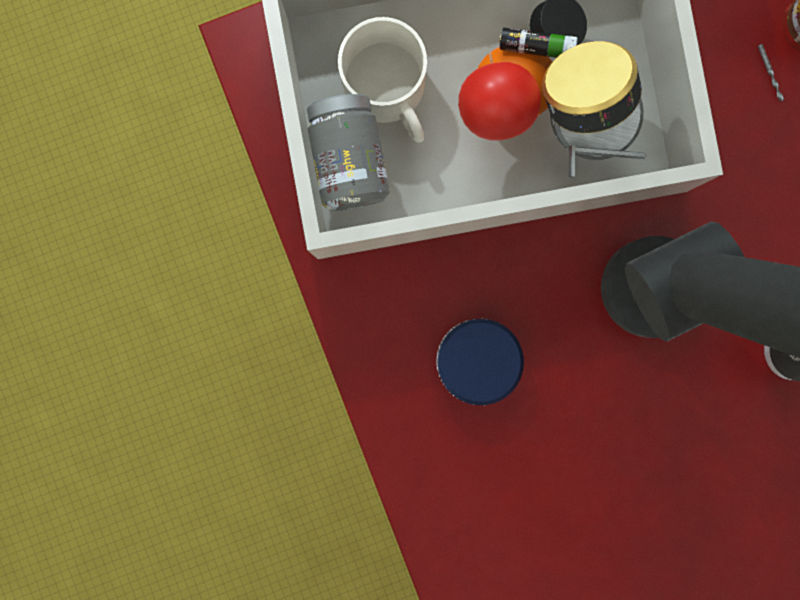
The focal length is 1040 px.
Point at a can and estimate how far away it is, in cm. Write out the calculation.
Pixel: (592, 87)
Endpoints: (546, 102), (638, 72)
Size in pixels = sqrt((638 - 546)^2 + (102 - 72)^2) = 97 px
True size ≈ 8.3 cm
Distance = focal length * true size / size in pixels = 1040 * 8.3 / 97 = 89.0 cm
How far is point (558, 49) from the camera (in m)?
0.963
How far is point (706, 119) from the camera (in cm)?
93.9
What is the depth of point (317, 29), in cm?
106.0
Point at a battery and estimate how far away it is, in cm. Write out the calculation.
Pixel: (535, 42)
Endpoints: (500, 38), (570, 48)
Size in pixels = sqrt((570 - 500)^2 + (48 - 38)^2) = 71 px
True size ≈ 6.5 cm
Distance = focal length * true size / size in pixels = 1040 * 6.5 / 71 = 95.2 cm
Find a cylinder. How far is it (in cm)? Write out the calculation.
Pixel: (560, 19)
Endpoints: (534, 9), (586, 25)
Size in pixels = sqrt((586 - 534)^2 + (25 - 9)^2) = 54 px
True size ≈ 5.4 cm
Distance = focal length * true size / size in pixels = 1040 * 5.4 / 54 = 104.0 cm
